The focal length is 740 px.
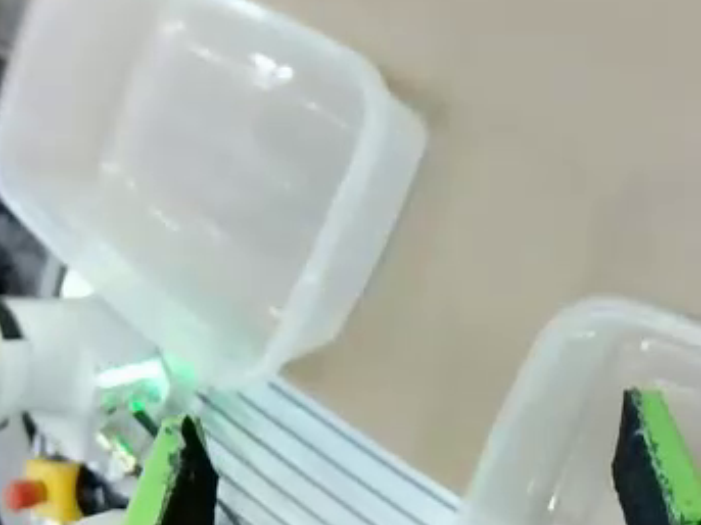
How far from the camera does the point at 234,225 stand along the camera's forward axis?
55.0 centimetres

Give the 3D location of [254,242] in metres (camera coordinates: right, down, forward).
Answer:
(-0.070, -0.015, 0.540)

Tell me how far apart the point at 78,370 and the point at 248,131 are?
1.037 ft

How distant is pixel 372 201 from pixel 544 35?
0.145 m

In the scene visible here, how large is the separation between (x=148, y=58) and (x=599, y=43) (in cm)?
37.8

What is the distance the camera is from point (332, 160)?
504 millimetres

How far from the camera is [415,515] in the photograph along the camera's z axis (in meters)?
0.623

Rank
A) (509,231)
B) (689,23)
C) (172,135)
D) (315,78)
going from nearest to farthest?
(689,23), (509,231), (315,78), (172,135)

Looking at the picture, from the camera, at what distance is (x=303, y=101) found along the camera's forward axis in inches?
20.36

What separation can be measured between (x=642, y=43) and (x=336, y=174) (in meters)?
0.219

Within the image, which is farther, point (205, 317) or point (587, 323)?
point (205, 317)

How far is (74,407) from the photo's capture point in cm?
70.0

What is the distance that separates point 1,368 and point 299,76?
371 millimetres

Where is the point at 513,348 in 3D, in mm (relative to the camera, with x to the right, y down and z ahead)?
(97, 52, 437)

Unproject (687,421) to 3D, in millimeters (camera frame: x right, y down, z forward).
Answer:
(187, 90, 381)

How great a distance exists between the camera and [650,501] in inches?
4.39

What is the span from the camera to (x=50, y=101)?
68.0cm

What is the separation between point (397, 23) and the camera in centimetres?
47.7

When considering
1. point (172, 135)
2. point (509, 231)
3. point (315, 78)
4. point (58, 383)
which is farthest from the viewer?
point (58, 383)

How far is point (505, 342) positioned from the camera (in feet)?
1.442

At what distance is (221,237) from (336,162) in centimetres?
11.4

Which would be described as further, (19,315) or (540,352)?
(19,315)

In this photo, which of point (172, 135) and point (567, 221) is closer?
point (567, 221)
